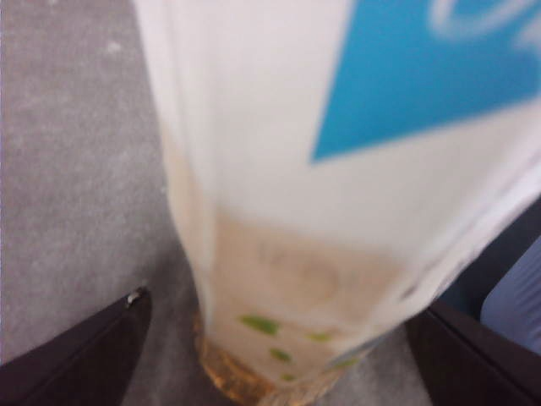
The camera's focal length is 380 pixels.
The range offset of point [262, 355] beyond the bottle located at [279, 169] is 4.4 cm.
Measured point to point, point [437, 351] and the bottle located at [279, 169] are 7.5 cm apart.
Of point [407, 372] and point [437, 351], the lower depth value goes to point [437, 351].
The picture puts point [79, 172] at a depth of 21.0 cm.
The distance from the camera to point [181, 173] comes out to 6.3 cm.
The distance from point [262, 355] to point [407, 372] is 9.7 cm.
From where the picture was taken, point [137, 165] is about 21.7 cm away.
